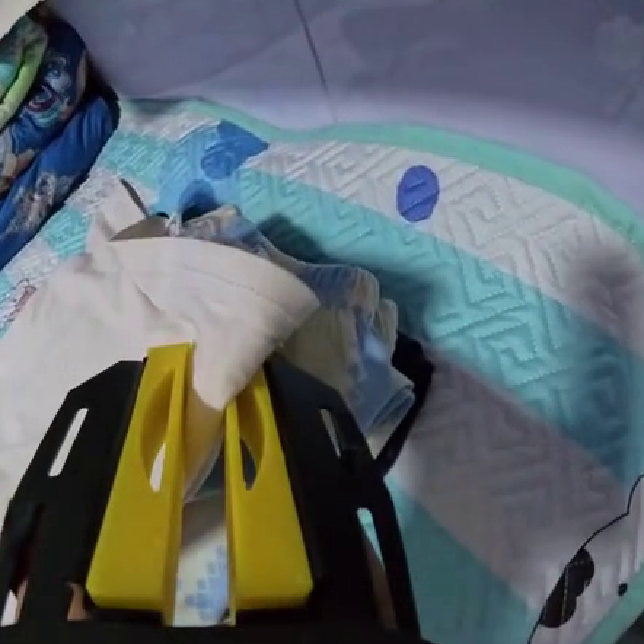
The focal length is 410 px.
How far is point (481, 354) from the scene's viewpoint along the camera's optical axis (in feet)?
1.078

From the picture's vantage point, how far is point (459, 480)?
0.978 feet

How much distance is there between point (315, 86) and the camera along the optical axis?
1.419ft

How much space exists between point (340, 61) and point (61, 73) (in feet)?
1.919

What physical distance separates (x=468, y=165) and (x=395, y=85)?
102 mm

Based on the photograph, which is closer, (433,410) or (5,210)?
(433,410)

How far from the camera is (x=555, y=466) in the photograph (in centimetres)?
27.4

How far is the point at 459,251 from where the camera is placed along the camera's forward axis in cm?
35.9

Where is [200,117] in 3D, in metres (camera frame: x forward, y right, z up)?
(0.566, -0.166, 0.313)

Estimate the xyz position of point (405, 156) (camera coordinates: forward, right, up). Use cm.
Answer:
(39.5, 8.8, 15.9)

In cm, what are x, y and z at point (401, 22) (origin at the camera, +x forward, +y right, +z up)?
(31.0, 8.5, 25.2)

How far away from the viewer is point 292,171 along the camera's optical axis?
46.4cm

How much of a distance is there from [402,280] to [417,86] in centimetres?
18.1

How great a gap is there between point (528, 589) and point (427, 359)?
189mm

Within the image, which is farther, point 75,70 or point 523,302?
point 75,70

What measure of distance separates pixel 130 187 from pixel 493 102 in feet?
1.726

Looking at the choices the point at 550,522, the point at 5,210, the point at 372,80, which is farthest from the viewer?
the point at 5,210

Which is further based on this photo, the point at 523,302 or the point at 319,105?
the point at 319,105

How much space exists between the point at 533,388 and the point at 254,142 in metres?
0.431

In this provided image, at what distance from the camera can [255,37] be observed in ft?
1.355

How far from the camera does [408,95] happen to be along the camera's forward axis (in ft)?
1.222

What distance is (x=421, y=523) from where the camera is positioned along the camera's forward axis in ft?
0.969

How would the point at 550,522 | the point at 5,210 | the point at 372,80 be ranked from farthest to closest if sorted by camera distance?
1. the point at 5,210
2. the point at 372,80
3. the point at 550,522
